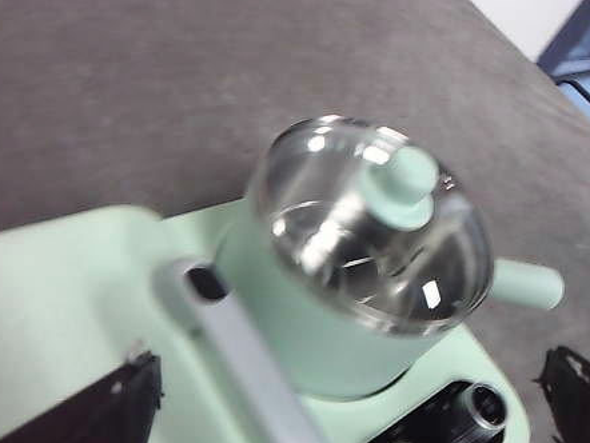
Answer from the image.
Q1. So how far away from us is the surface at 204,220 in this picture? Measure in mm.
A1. about 425 mm

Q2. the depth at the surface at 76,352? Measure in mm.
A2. about 301 mm

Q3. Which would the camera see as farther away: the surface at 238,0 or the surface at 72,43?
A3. the surface at 238,0

